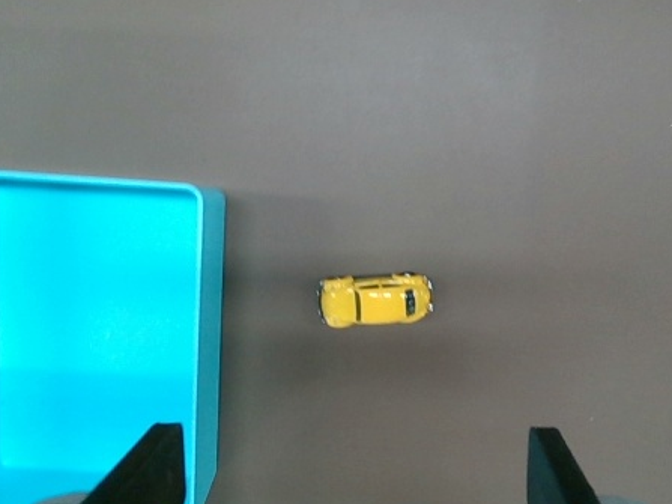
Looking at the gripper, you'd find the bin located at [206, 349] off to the left in this shot.
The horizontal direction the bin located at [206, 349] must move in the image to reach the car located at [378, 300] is right.
